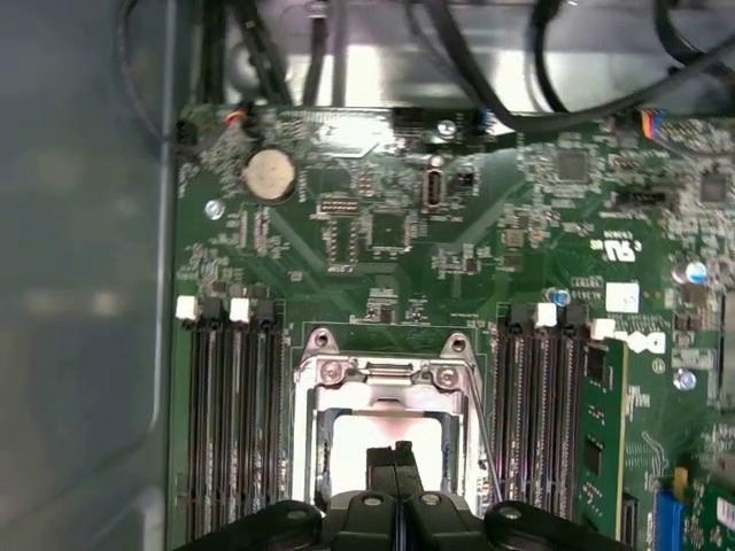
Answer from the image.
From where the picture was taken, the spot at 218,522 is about 18.6 cm away.
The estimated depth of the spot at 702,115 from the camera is 19.5 cm.
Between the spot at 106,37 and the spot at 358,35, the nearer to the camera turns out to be the spot at 106,37.
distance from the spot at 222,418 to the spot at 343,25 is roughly 17.8 cm
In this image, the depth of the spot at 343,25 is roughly 20.2 cm.
